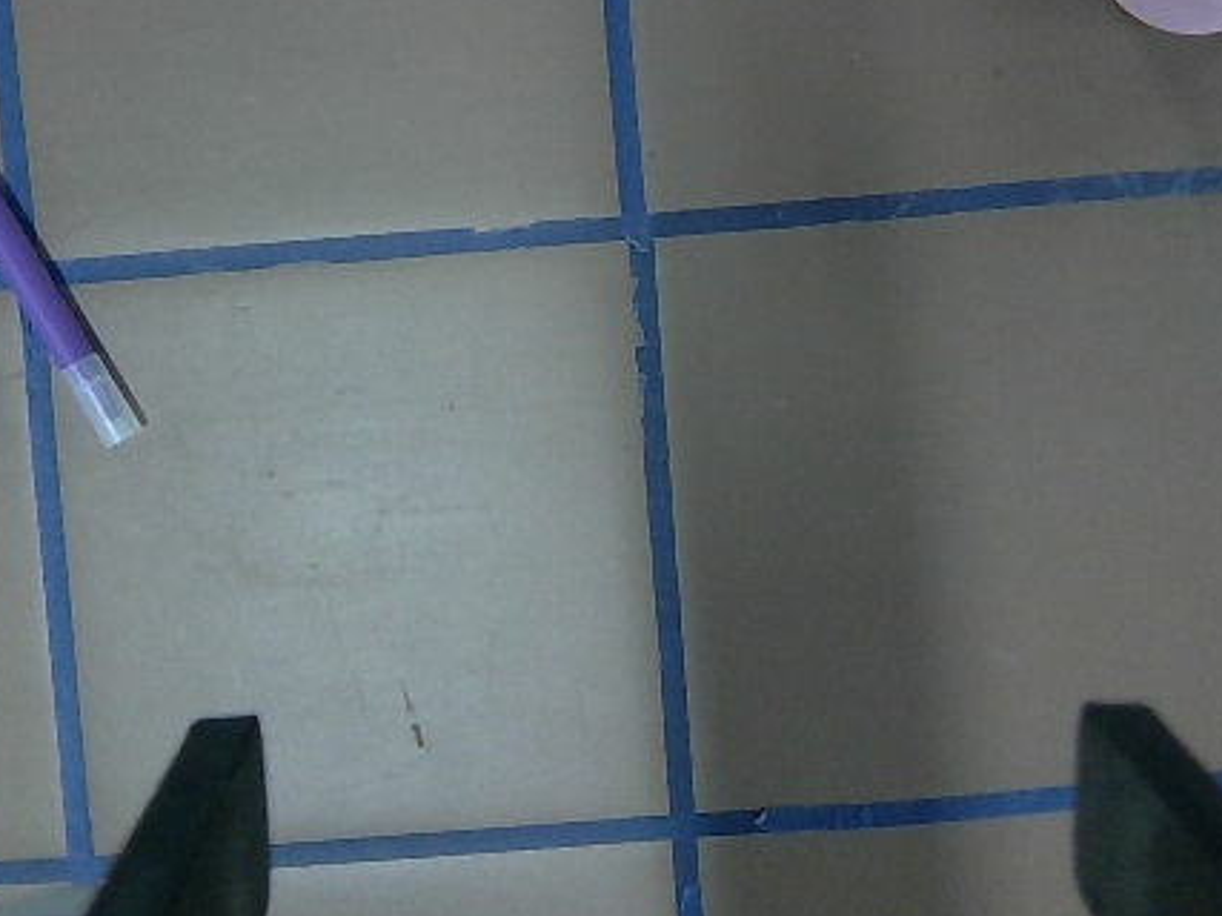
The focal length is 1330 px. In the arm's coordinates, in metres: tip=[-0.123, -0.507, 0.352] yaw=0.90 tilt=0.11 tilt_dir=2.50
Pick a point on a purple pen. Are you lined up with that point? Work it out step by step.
Purple pen: pixel (32, 290)
Going straight down, the gripper lands at: (603, 407)
Error right in the image ≈ -0.223 m
Error up in the image ≈ 0.050 m
Image right, in the arm's axes = (cos(yaw), sin(yaw)) = (cos(0.90), sin(0.90)) = (0.622, 0.783)
Image up, in the arm's axes = (-sin(yaw), cos(yaw)) = (-0.783, 0.622)
Move = error right × image right + error up × image up = -0.223 × (0.622, 0.783) + 0.050 × (-0.783, 0.622) = (-0.178, -0.144) m
Goal = tip + move = (-0.123, -0.507) + (-0.178, -0.144) = (-0.301, -0.651) m
Distance to move = √((-0.178)² + (-0.144)²) = 0.229 m
Lined up (within 0.02 m)? 0.229 ≥ 0.02, so no
